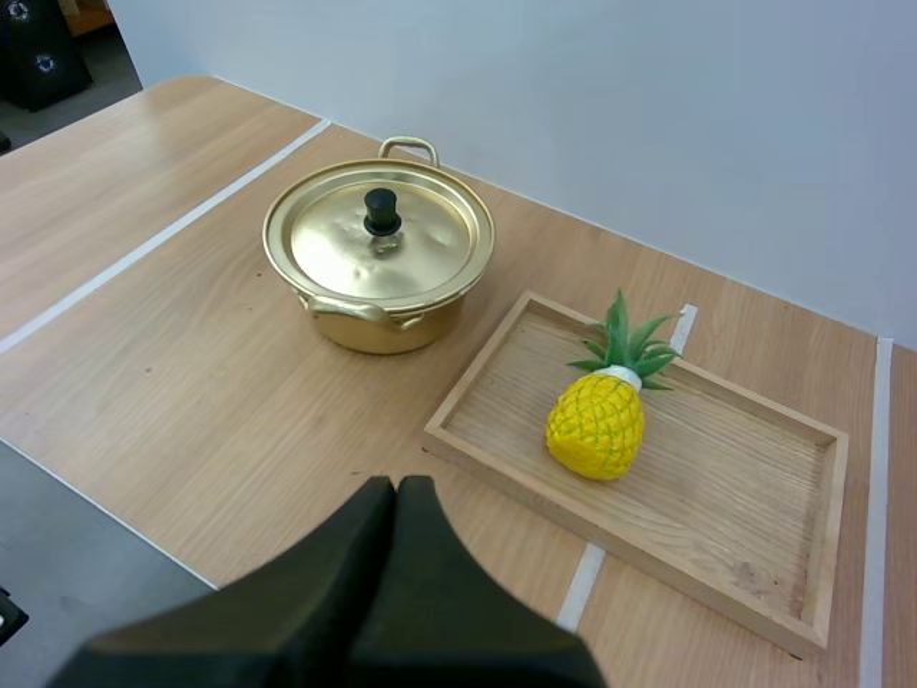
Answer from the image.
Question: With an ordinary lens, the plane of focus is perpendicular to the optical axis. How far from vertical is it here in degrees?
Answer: 50

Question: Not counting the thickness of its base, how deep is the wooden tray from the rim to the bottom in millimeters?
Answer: 16

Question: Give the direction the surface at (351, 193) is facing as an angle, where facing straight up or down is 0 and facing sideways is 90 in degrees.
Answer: 10

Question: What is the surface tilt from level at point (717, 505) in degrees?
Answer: 0

